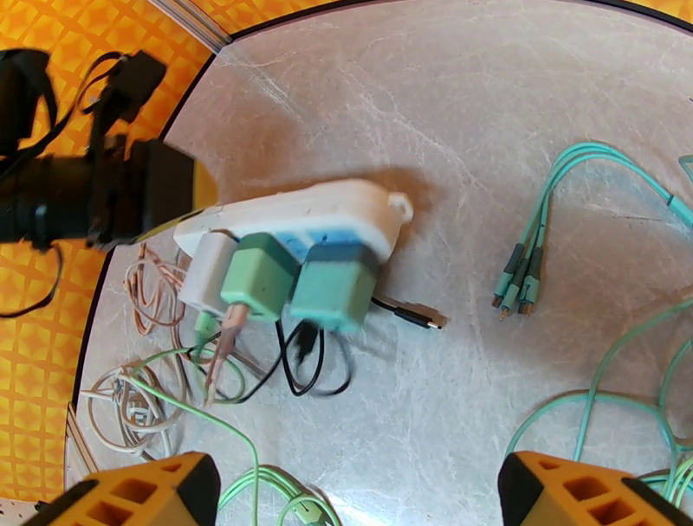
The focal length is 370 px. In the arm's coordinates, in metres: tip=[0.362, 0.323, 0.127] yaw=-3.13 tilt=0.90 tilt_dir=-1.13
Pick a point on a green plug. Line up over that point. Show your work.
Green plug: at (260, 277)
Spot straight below the gripper: (459, 427)
Gap right in the image ≈ -0.105 m
Gap up in the image ≈ 0.090 m
Image right, in the arm's axes = (cos(yaw), sin(yaw)) = (cos(-3.13), sin(-3.13)) = (-1.000, -0.012)
Image up, in the arm's axes = (-sin(yaw), cos(yaw)) = (0.012, -1.000)
Move = gap right × image right + gap up × image up = -0.105 × (-1.000, -0.012) + 0.090 × (0.012, -1.000) = (0.106, -0.089) m
Goal = tip + move = (0.362, 0.323) + (0.106, -0.089) = (0.468, 0.234) m
Distance to move = √(0.106² + (-0.089)²) = 0.138 m
Already lined up (within 0.02 m)? 0.138 ≥ 0.02, so no
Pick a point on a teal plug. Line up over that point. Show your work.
Teal plug: at (333, 281)
Spot straight below the gripper: (459, 427)
Gap right in the image ≈ -0.056 m
Gap up in the image ≈ 0.082 m
Image right, in the arm's axes = (cos(yaw), sin(yaw)) = (cos(-3.13), sin(-3.13)) = (-1.000, -0.012)
Image up, in the arm's axes = (-sin(yaw), cos(yaw)) = (0.012, -1.000)
Move = gap right × image right + gap up × image up = -0.056 × (-1.000, -0.012) + 0.082 × (0.012, -1.000) = (0.057, -0.081) m
Goal = tip + move = (0.362, 0.323) + (0.057, -0.081) = (0.419, 0.242) m
Distance to move = √(0.057² + (-0.081)²) = 0.099 m
Already lined up (within 0.02 m)? 0.099 ≥ 0.02, so no
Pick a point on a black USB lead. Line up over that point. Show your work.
Black USB lead: at (416, 316)
Spot straight below the gripper: (459, 427)
Gap right in the image ≈ -0.021 m
Gap up in the image ≈ 0.065 m
Image right, in the arm's axes = (cos(yaw), sin(yaw)) = (cos(-3.13), sin(-3.13)) = (-1.000, -0.012)
Image up, in the arm's axes = (-sin(yaw), cos(yaw)) = (0.012, -1.000)
Move = gap right × image right + gap up × image up = -0.021 × (-1.000, -0.012) + 0.065 × (0.012, -1.000) = (0.022, -0.065) m
Goal = tip + move = (0.362, 0.323) + (0.022, -0.065) = (0.384, 0.258) m
Distance to move = √(0.022² + (-0.065)²) = 0.069 m
Already lined up (within 0.02 m)? 0.069 ≥ 0.02, so no
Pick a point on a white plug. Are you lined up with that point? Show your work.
White plug: at (208, 272)
Spot straight below the gripper: (459, 427)
Gap right in the image ≈ -0.143 m
Gap up in the image ≈ 0.096 m
Image right, in the arm's axes = (cos(yaw), sin(yaw)) = (cos(-3.13), sin(-3.13)) = (-1.000, -0.012)
Image up, in the arm's axes = (-sin(yaw), cos(yaw)) = (0.012, -1.000)
Move = gap right × image right + gap up × image up = -0.143 × (-1.000, -0.012) + 0.096 × (0.012, -1.000) = (0.144, -0.094) m
Goal = tip + move = (0.362, 0.323) + (0.144, -0.094) = (0.506, 0.229) m
Distance to move = √(0.144² + (-0.094)²) = 0.172 m
Lined up (within 0.02 m)? 0.172 ≥ 0.02, so no
